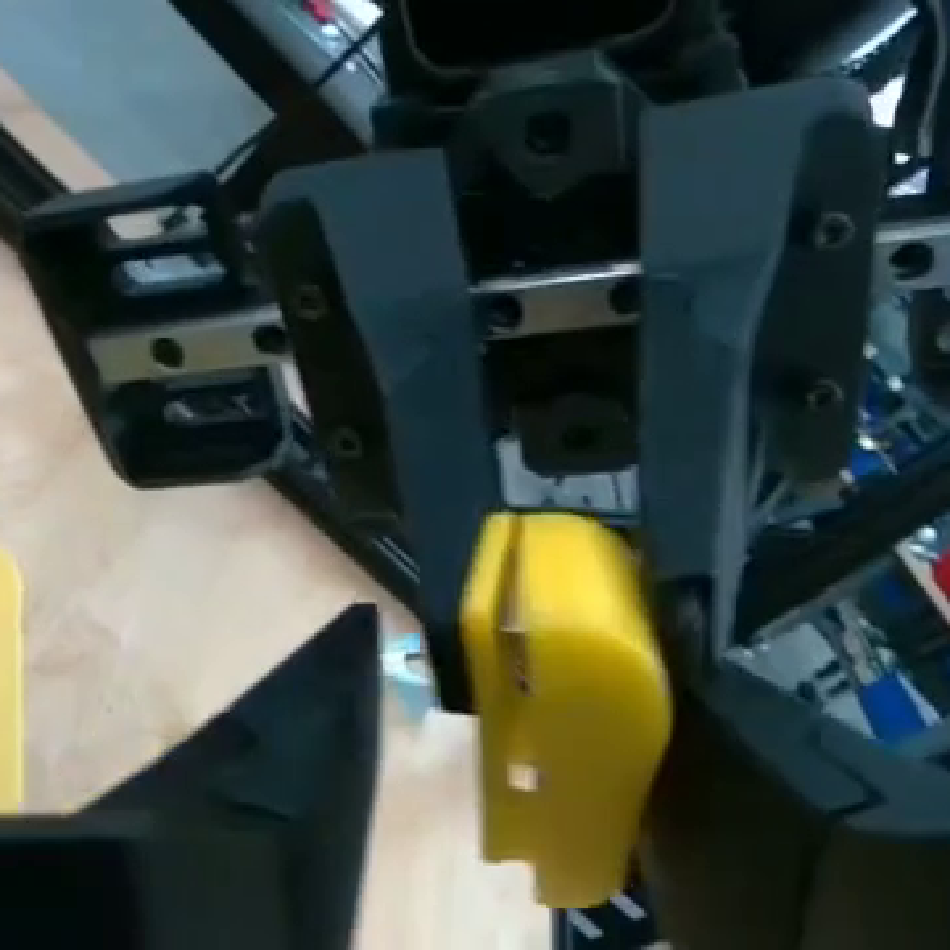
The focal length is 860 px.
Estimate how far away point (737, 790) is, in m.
0.070
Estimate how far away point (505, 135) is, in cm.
13.4
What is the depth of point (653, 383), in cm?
9.0
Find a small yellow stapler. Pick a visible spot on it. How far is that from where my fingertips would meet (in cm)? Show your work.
Where the fingertips would meet: pixel (484, 633), depth ~ 11.0 cm
Small yellow stapler: pixel (558, 690), depth ~ 7.7 cm
Ahead = object depth - fingertip depth = 7.7 - 11.0 = -3.3 cm
Right of the fingertips ~ 0.4 cm
Down from the fingertips ~ -0.1 cm
Total distance = sqrt(ahead**2 + right**2 + down**2) = sqrt((-3.3)**2 + 0.4**2 + (-0.1)**2) = 3.3 cm
